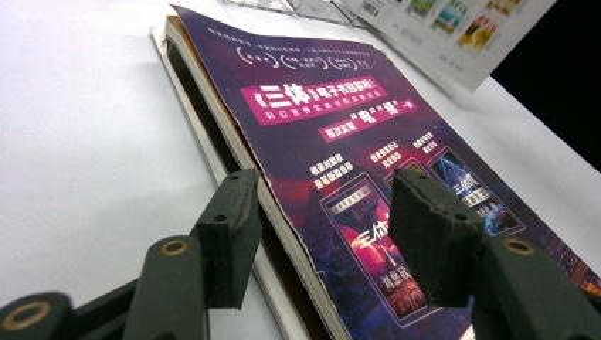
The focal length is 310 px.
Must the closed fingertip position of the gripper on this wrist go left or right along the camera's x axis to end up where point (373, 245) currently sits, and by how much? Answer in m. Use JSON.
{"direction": "right", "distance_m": 0.021}

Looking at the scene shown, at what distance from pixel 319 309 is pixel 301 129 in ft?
0.28

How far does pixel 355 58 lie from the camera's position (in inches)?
9.58

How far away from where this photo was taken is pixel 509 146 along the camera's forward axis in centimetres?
32.6

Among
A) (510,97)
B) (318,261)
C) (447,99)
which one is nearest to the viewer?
(318,261)

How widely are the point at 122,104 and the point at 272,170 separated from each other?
0.08 metres

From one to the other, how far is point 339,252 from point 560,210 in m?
0.28

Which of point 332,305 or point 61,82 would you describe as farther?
point 61,82

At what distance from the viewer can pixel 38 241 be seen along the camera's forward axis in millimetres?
96

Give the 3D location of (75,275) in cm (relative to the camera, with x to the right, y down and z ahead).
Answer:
(-7.0, 3.3, 9.5)

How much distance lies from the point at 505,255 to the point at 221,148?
0.12 metres

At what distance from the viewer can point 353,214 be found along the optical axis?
13.7 centimetres

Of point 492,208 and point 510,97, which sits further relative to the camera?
point 510,97

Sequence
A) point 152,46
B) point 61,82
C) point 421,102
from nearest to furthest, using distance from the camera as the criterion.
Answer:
point 61,82, point 152,46, point 421,102

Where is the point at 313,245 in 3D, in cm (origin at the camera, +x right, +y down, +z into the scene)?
(0.5, 2.8, 11.5)

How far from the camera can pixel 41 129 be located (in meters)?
0.12

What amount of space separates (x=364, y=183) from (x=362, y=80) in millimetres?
104

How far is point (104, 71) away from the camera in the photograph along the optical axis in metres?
0.15

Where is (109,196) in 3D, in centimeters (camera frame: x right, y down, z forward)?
(-7.1, 1.0, 11.4)

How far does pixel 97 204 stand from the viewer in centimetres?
11.0

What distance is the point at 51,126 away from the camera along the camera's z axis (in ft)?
0.40

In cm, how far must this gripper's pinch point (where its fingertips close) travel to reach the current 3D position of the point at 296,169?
2.8

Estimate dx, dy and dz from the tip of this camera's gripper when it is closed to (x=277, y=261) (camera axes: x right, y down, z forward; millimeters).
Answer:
(-19, 29, 9)

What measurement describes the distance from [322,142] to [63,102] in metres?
0.12

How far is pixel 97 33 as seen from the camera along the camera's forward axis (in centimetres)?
16.5

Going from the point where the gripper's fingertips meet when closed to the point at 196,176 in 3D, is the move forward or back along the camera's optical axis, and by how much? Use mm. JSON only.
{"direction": "forward", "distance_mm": 23}

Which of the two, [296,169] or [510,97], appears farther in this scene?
[510,97]
